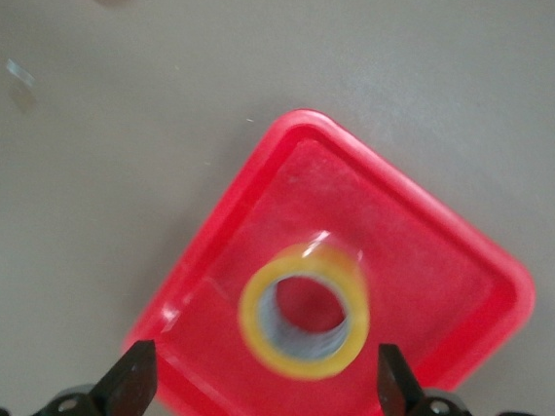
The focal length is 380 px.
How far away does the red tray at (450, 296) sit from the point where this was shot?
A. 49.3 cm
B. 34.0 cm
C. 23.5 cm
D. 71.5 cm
B
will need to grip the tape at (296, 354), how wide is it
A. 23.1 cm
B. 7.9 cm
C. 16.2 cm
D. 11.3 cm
D
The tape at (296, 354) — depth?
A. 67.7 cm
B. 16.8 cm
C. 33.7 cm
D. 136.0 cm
C
